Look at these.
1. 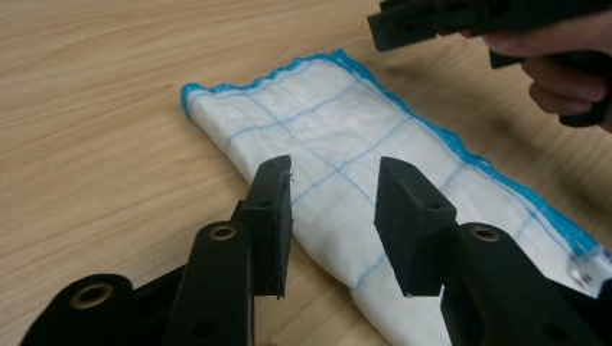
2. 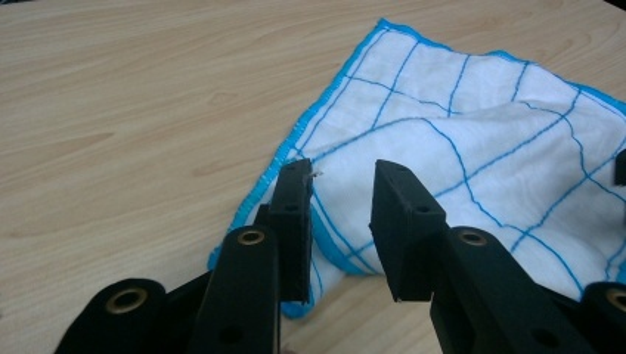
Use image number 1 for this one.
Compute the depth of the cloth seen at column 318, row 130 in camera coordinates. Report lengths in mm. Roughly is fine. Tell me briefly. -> About 196mm from the camera.
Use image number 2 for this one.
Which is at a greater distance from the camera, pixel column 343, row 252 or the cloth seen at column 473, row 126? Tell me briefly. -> The cloth seen at column 473, row 126 is farther.
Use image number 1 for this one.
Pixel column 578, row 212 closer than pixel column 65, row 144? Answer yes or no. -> no
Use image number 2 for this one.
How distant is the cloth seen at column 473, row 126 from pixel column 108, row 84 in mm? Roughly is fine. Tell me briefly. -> Roughly 252mm.
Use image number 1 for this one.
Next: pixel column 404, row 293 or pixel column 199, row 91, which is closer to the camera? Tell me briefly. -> Pixel column 404, row 293 is the nearer one.
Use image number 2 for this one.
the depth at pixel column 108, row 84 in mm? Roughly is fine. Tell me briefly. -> Around 230mm.
